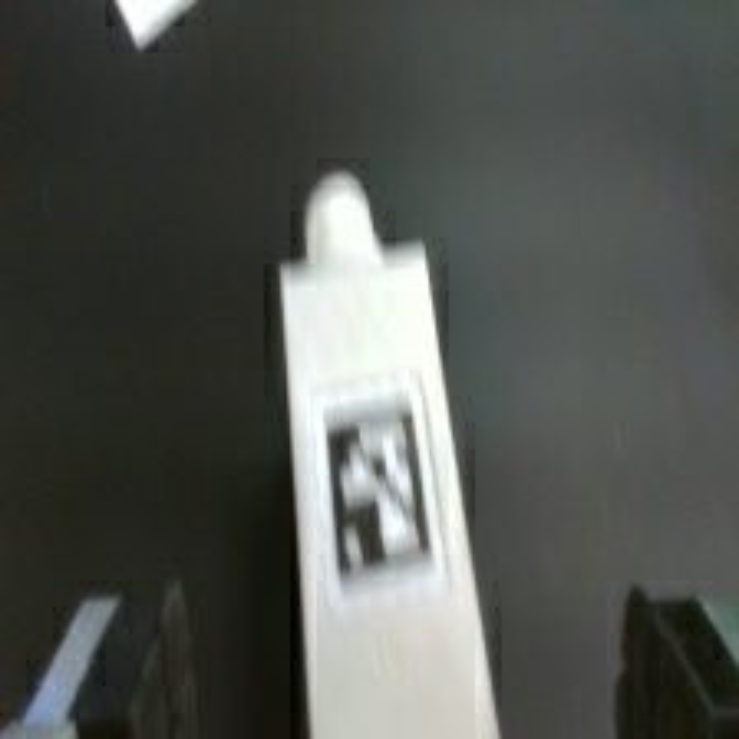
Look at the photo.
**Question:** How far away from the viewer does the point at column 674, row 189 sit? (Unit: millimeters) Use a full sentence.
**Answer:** From the lens, the point at column 674, row 189 is about 183 millimeters away.

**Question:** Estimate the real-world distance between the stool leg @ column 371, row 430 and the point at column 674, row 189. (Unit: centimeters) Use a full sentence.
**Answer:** The vector from the stool leg @ column 371, row 430 to the point at column 674, row 189 has a length of 13.3 centimeters.

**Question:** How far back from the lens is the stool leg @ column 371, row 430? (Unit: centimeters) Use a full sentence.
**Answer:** From where the picture was taken, the stool leg @ column 371, row 430 is about 11.3 centimeters away.

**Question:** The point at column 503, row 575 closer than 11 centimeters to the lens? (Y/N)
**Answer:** N

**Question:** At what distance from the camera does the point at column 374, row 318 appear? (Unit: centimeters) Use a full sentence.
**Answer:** In camera coordinates, the point at column 374, row 318 has a depth of 12.0 centimeters.

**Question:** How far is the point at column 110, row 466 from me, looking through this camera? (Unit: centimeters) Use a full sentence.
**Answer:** From the lens, the point at column 110, row 466 is about 14.3 centimeters away.

